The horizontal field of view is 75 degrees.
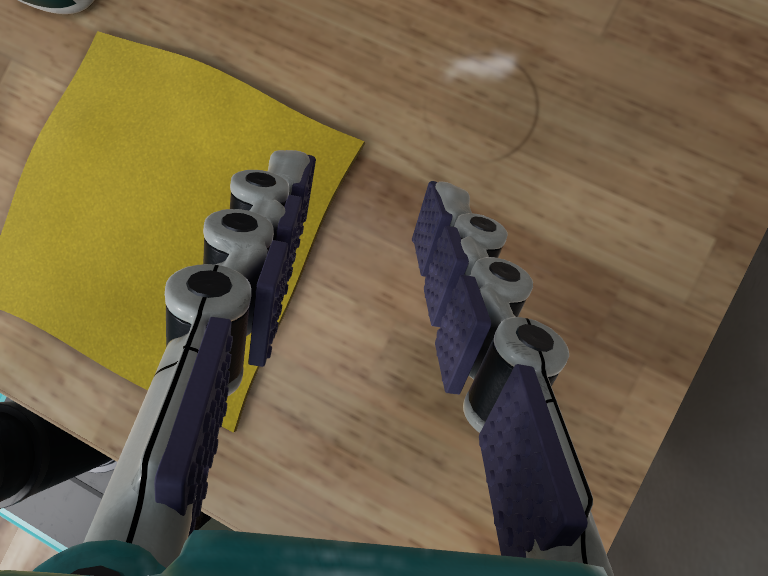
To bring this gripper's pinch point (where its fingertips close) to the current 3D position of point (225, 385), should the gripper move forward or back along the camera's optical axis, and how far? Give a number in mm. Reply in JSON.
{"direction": "back", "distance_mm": 62}

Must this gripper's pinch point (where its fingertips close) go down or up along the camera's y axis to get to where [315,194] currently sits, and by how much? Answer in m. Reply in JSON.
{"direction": "up", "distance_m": 0.040}

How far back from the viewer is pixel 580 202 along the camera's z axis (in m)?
0.30

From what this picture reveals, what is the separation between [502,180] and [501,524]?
249mm

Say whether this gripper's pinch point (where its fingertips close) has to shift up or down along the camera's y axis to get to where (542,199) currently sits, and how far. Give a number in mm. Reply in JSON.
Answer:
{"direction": "up", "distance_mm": 36}

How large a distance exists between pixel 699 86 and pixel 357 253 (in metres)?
0.23

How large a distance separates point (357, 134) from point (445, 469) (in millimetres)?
213

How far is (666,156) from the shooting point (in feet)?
0.97

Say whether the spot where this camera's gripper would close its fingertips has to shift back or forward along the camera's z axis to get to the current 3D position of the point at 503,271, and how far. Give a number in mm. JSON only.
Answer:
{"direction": "back", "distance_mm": 28}

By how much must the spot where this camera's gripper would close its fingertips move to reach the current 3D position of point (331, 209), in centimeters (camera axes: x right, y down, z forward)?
(-2.8, -3.2, 16.8)

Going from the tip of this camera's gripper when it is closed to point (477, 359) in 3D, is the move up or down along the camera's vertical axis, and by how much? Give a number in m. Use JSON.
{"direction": "down", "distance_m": 0.034}

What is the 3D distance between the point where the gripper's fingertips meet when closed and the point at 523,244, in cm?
17.8

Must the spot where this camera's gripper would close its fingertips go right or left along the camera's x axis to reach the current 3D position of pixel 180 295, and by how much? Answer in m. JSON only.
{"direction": "left", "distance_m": 0.030}

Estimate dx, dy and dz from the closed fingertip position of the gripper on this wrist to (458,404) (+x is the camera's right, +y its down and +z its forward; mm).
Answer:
(50, 88, 153)

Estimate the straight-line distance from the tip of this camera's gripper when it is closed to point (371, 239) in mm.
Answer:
165

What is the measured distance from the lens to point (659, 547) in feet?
2.63

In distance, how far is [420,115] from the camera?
1.032 feet

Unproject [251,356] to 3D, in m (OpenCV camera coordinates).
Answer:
(-0.028, 0.015, 0.106)

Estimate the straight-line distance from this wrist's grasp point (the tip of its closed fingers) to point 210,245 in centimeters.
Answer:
5.2

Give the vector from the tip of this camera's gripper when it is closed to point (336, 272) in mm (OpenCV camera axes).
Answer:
(-25, 8, 166)
